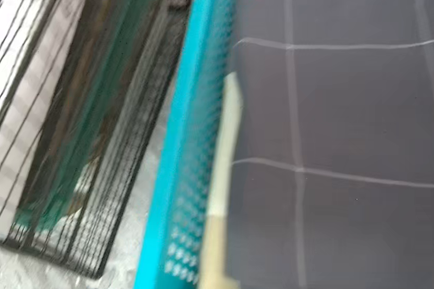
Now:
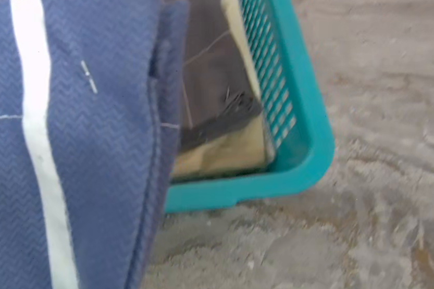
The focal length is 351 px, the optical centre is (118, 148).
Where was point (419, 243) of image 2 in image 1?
out of view
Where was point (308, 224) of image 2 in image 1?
out of view
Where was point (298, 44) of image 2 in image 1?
out of view
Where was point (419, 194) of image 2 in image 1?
out of view
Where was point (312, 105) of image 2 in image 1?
out of view
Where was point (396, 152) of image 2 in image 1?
out of view
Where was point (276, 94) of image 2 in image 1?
out of view
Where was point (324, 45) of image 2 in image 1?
out of view
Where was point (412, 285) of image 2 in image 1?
out of view
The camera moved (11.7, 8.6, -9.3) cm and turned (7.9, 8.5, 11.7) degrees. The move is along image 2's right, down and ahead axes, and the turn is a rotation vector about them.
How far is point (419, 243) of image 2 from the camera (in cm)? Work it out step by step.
Same point in image 1: out of view, so can't triangulate
Estimated depth ≈ 27.0 cm
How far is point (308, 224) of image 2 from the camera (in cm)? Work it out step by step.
Same point in image 1: out of view, so can't triangulate
Estimated depth ≈ 29.9 cm
